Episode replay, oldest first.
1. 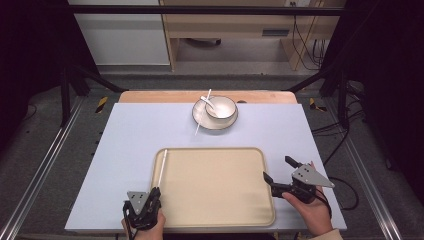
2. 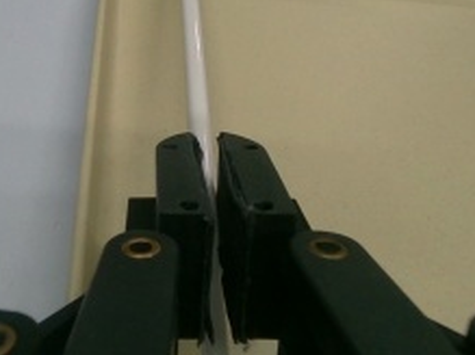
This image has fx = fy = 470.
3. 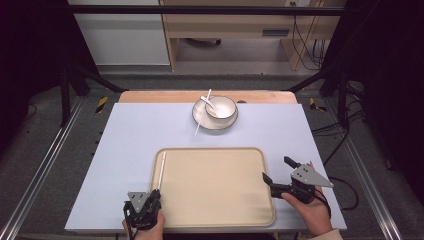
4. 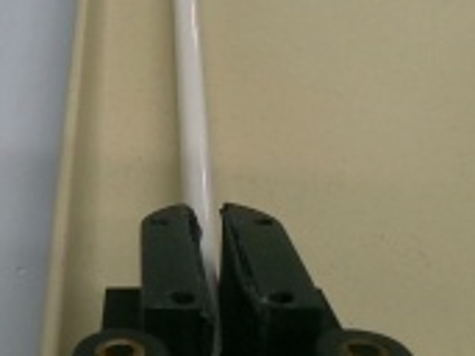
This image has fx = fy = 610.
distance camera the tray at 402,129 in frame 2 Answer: 7.4 in
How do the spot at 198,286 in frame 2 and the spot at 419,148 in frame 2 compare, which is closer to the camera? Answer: The spot at 198,286 in frame 2
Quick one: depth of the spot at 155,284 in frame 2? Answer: 2.4 in
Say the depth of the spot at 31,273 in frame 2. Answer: 4.6 in
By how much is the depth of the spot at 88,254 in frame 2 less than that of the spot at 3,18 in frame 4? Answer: 1.9 in
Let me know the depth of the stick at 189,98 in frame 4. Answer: 6.1 in
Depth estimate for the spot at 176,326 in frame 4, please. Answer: 2.9 in
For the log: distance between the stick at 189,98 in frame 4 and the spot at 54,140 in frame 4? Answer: 1.4 in
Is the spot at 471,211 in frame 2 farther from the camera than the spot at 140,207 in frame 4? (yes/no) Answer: Yes
